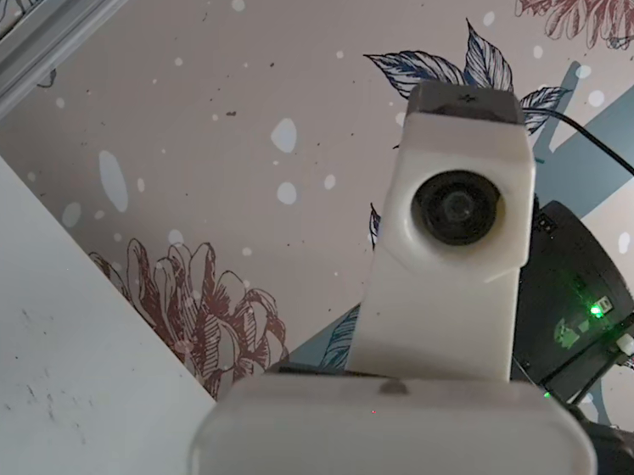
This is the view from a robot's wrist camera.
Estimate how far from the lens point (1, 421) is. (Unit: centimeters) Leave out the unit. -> 41.7
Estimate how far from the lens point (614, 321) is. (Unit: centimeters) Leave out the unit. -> 22.5
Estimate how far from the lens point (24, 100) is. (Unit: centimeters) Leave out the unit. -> 68.7
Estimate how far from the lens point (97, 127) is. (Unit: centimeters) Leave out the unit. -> 68.5
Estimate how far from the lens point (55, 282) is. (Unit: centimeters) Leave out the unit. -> 56.4
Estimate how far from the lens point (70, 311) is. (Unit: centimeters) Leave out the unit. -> 55.5
